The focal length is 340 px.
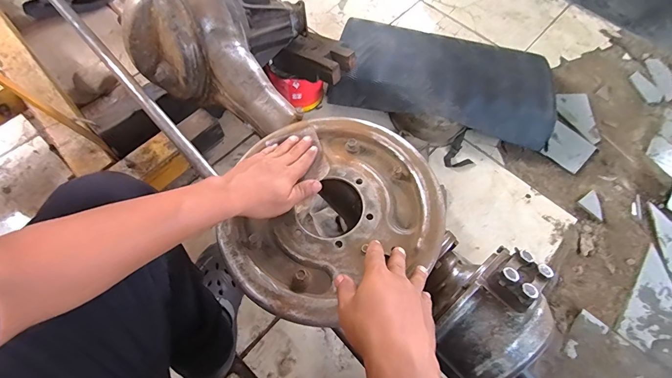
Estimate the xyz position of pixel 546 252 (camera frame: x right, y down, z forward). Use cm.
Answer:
(51.2, 15.4, 82.7)

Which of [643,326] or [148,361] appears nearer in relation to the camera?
[148,361]

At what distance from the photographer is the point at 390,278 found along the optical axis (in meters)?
0.314

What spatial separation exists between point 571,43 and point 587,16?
0.474ft

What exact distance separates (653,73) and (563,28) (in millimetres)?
301

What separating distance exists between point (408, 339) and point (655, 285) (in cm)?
87.5

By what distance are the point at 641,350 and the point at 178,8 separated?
3.723ft

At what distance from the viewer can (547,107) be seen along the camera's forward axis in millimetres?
880

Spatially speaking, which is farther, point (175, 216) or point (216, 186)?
point (216, 186)

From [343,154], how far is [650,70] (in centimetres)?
115.7

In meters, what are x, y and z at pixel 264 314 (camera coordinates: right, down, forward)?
(-0.157, 0.275, 0.747)

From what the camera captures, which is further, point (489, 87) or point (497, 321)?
point (489, 87)

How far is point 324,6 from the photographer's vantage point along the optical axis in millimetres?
1146

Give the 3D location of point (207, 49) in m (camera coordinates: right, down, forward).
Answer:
(-0.219, -0.237, 0.580)

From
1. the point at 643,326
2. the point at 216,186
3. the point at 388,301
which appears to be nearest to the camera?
the point at 388,301

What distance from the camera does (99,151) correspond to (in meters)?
0.706

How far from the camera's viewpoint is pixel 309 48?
81.1cm

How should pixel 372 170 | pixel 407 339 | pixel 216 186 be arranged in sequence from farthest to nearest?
pixel 372 170
pixel 216 186
pixel 407 339

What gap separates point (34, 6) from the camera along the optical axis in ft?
3.354

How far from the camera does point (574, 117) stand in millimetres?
966

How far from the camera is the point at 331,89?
2.977 ft

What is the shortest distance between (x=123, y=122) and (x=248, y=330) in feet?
1.741

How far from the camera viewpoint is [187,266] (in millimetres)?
537
